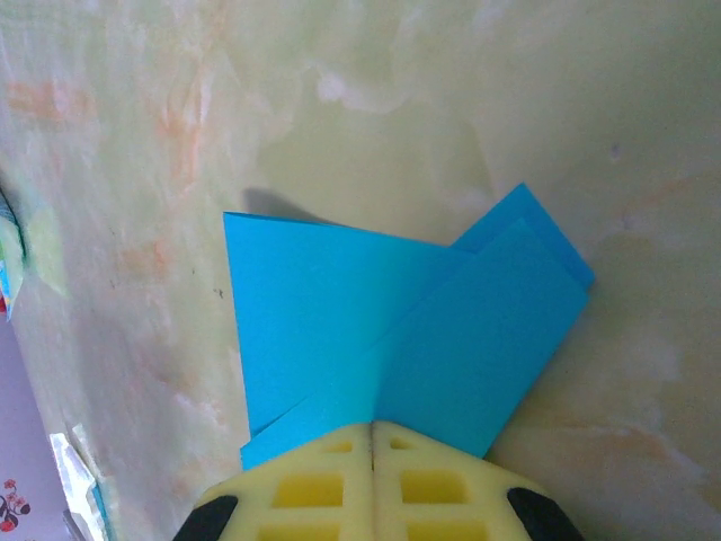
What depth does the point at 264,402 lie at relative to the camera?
0.12m

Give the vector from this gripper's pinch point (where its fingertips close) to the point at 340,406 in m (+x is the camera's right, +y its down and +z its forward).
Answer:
(-0.007, -0.007, 0.004)

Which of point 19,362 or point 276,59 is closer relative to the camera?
point 276,59

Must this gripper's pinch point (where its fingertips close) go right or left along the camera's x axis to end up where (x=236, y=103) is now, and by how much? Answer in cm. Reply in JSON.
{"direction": "left", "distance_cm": 3.2}

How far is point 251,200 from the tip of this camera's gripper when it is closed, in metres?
0.06

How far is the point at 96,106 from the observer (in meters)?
0.17

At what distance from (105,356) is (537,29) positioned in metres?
0.27

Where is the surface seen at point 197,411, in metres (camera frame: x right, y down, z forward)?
(-0.064, 0.054, 0.167)

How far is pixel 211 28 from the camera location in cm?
10.4

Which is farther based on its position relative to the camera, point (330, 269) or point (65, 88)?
point (65, 88)

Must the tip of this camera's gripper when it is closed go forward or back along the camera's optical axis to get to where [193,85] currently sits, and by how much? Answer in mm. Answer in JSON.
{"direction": "forward", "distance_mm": 23}

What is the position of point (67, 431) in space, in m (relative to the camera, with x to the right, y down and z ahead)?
(-0.291, 0.157, 0.426)

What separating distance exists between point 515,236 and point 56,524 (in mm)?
832

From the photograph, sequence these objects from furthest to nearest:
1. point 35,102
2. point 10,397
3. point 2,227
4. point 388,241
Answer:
point 10,397 → point 2,227 → point 35,102 → point 388,241

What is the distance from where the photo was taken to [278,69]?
3.58 inches

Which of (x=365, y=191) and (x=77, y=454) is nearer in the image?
(x=365, y=191)

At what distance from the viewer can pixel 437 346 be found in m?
0.08

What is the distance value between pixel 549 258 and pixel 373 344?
1.52 inches

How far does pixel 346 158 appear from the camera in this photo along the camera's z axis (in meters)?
0.08

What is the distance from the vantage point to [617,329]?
56 millimetres

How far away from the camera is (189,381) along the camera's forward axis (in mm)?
166

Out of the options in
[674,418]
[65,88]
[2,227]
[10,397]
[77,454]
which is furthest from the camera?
[10,397]

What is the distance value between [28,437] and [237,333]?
690 mm

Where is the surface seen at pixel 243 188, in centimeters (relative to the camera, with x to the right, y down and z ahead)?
(-3.0, -2.1, 11.0)

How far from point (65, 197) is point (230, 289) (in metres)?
0.17

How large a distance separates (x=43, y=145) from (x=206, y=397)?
185mm

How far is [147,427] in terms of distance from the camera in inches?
8.75
